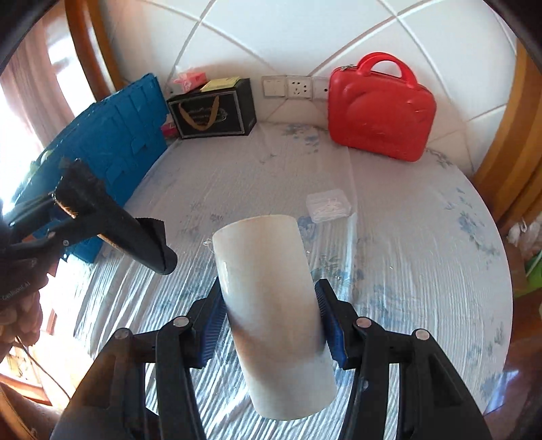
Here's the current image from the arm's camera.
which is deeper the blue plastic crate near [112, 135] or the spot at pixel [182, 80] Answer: The farther one is the spot at pixel [182, 80].
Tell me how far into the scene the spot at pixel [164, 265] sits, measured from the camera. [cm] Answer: The depth is 19.7 centimetres.
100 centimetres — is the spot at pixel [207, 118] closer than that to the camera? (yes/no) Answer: Yes
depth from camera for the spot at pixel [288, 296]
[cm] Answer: 8.6 centimetres, roughly.
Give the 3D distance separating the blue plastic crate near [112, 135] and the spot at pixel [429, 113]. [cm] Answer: Looks like 81.1 centimetres.
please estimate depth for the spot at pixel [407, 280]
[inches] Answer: Somewhere near 13.0 inches.
